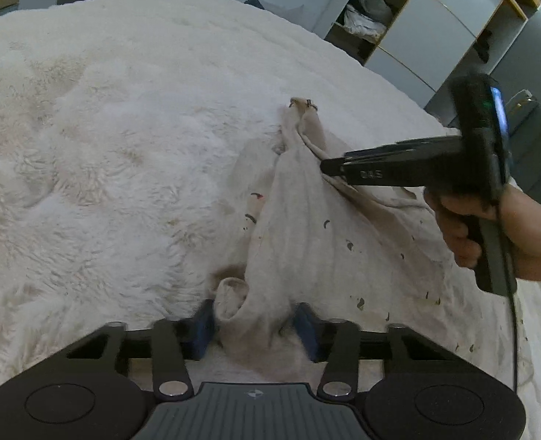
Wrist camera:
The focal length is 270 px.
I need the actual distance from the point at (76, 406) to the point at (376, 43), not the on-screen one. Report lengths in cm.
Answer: 218.5 cm
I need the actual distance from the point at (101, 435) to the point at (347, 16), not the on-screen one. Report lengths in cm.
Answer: 224.4 cm
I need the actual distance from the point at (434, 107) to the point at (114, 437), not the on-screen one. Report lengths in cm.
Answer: 243.2 cm
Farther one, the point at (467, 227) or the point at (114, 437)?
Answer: the point at (467, 227)
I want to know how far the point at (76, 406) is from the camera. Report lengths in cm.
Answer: 4.1 cm
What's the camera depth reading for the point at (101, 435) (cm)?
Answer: 3.6 cm
